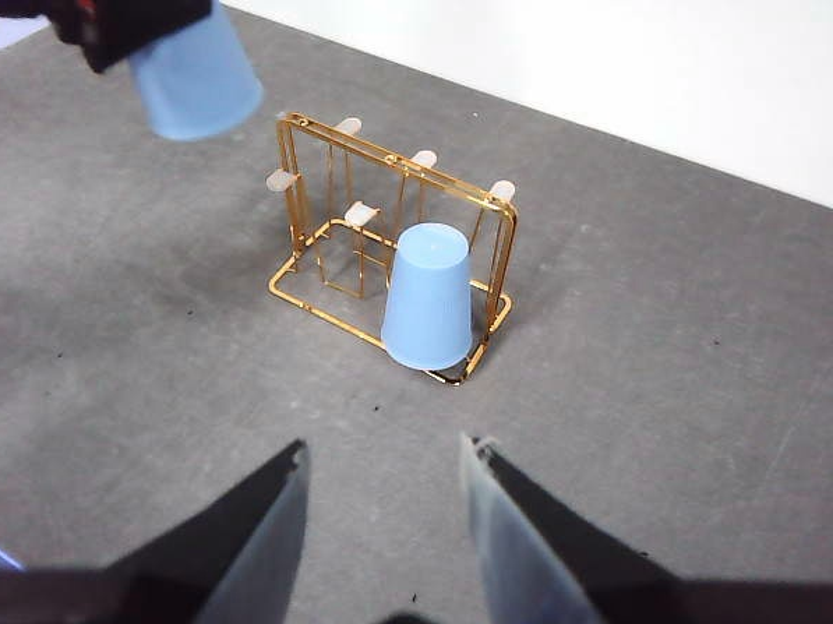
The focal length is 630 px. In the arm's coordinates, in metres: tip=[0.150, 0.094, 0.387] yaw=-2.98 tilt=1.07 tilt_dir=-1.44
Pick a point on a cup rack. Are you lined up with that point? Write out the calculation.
Cup rack: pixel (360, 224)
Going straight down, the gripper lands: below the image
Offset right in the image ≈ -0.017 m
Offset up in the image ≈ 0.344 m
Image right, in the arm's axes = (cos(yaw), sin(yaw)) = (cos(-2.98), sin(-2.98)) = (-0.987, -0.161)
Image up, in the arm's axes = (-sin(yaw), cos(yaw)) = (0.161, -0.987)
Move = offset right * image right + offset up * image up = -0.017 * (-0.987, -0.161) + 0.344 * (0.161, -0.987) = (0.072, -0.337) m
Goal = tip + move = (0.150, 0.094) + (0.072, -0.337) = (0.222, -0.243) m
Length of the move = sqrt(0.072^2 + (-0.337)^2) = 0.345 m
Lined up (within 0.02 m)? 0.345 >= 0.02, so no
